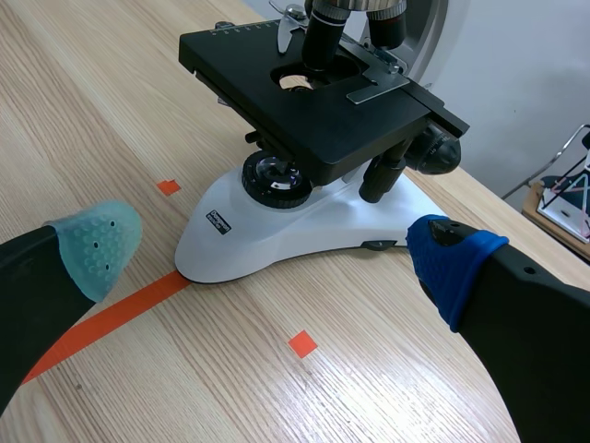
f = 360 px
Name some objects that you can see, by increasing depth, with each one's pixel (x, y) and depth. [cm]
- white and black microscope: [336, 96]; 23.3 cm
- orange tape strip: [92, 329]; 28.0 cm
- orange tape square: [302, 344]; 32.0 cm
- orange tape strip: [169, 187]; 38.8 cm

